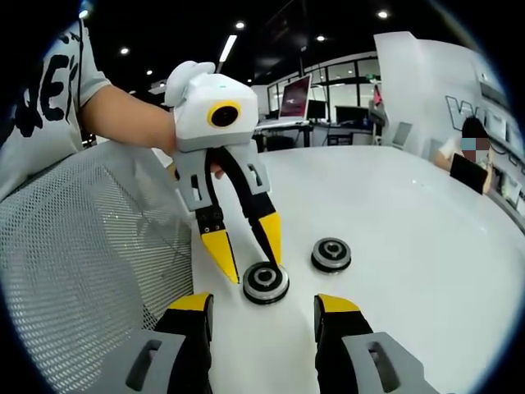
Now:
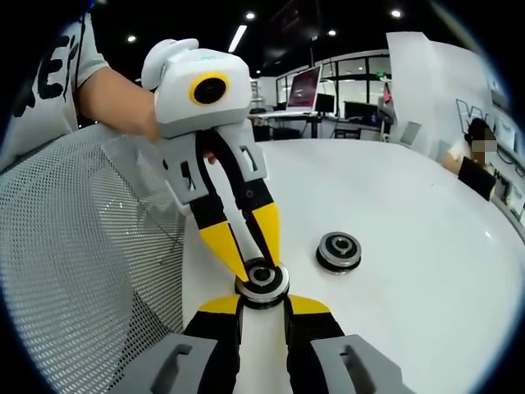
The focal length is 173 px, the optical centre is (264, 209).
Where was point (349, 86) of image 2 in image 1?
[340, 90]
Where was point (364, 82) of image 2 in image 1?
[354, 85]
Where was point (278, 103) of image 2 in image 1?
[270, 111]
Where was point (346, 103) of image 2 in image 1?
[337, 107]
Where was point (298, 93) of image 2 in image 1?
[289, 102]
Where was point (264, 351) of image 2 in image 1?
[271, 342]
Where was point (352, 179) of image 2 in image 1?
[343, 186]
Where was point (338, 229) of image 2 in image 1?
[330, 234]
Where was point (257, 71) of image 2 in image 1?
[249, 80]
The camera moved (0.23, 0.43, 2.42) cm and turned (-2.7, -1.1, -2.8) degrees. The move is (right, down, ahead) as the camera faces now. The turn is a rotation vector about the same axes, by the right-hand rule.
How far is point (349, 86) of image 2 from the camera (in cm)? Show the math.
In image 1: (340, 90)
Lens distortion: too large to triangulate
Depth ≈ 269.5 cm
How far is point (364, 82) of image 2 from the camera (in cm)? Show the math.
In image 1: (354, 85)
Lens distortion: too large to triangulate
Depth ≈ 232.8 cm
